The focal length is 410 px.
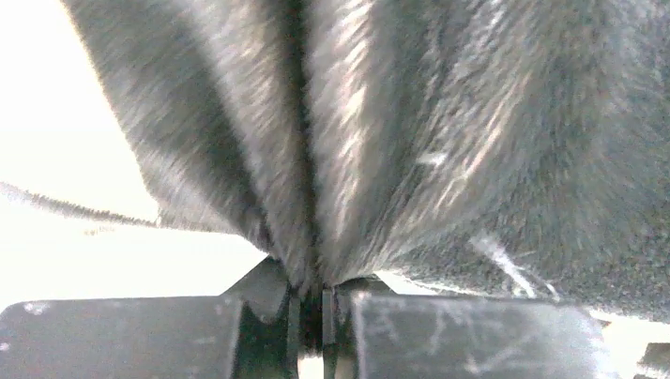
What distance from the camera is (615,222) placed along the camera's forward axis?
0.148 metres

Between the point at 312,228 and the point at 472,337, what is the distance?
0.074m

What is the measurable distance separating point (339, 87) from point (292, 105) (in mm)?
13

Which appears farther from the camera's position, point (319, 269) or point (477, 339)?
point (319, 269)

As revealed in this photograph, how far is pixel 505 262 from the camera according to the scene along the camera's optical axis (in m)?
0.144

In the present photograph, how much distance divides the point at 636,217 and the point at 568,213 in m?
0.025

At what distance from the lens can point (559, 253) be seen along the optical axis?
149 mm

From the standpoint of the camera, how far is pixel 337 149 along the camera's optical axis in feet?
0.342

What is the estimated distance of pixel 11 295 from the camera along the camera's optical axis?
20.8 cm

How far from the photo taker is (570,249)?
14.9 cm

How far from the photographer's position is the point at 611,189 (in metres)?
0.144

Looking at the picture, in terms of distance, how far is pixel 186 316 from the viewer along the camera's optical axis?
0.034 metres

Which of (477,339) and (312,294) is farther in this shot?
(312,294)

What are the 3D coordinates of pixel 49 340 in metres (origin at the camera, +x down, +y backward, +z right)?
(0.012, -0.031, -0.023)

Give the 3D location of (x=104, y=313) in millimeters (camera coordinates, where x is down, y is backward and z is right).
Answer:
(10, -33, -19)

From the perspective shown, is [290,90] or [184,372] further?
[290,90]

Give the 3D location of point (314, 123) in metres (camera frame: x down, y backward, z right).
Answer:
(-0.017, -0.104, -0.005)

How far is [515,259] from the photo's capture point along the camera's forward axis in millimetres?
145

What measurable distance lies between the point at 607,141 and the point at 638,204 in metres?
0.027
